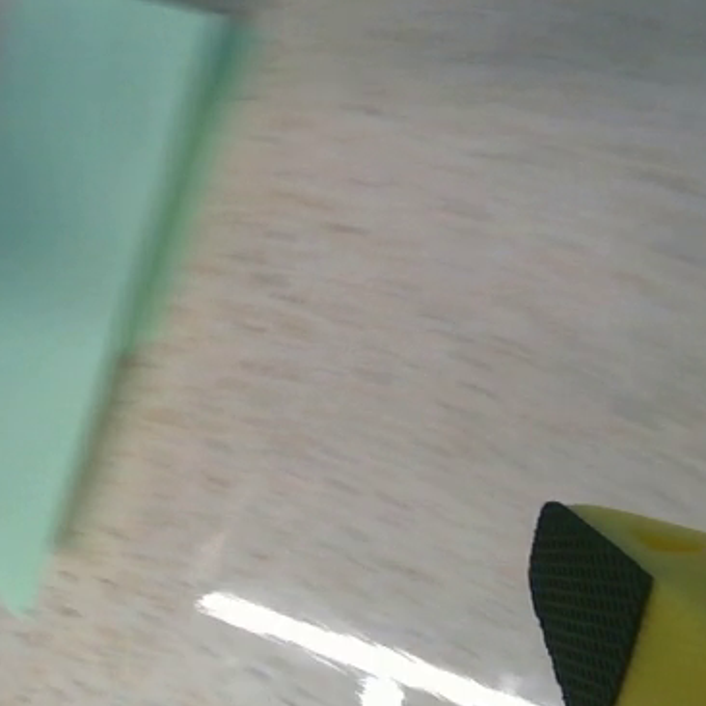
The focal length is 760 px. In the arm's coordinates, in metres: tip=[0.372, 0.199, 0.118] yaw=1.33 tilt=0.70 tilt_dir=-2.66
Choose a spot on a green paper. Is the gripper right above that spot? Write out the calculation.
Green paper: pixel (99, 114)
Going straight down, the gripper lands at: (463, 415)
Offset right in the picture: about -0.114 m
Offset up in the picture: about 0.089 m
Picture right, in the arm's axes = (cos(yaw), sin(yaw)) = (cos(1.33), sin(1.33)) = (0.238, 0.971)
Picture up, in the arm's axes = (-sin(yaw), cos(yaw)) = (-0.971, 0.238)
Move = offset right * picture right + offset up * picture up = -0.114 * (0.238, 0.971) + 0.089 * (-0.971, 0.238) = (-0.114, -0.090) m
Target = tip + move = (0.372, 0.199) + (-0.114, -0.090) = (0.258, 0.109) m
Length of the move = sqrt((-0.114)^2 + (-0.090)^2) = 0.145 m
Lined up (within 0.02 m)? 0.145 >= 0.02, so no
